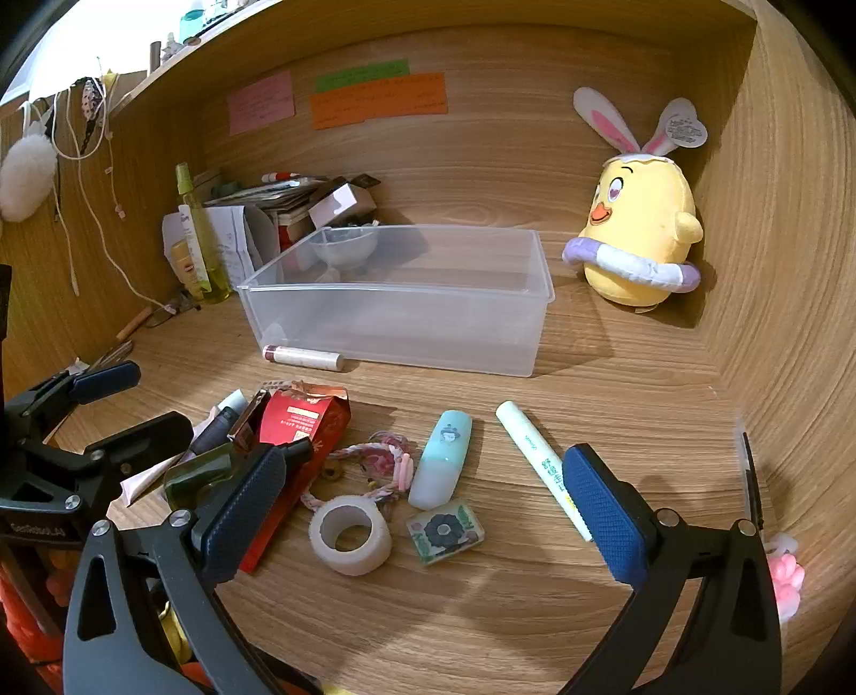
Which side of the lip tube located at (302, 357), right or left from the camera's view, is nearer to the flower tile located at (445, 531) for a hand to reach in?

right

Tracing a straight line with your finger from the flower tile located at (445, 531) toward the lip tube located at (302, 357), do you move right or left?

left

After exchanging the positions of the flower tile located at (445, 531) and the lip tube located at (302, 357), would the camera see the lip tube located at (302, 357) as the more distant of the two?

no

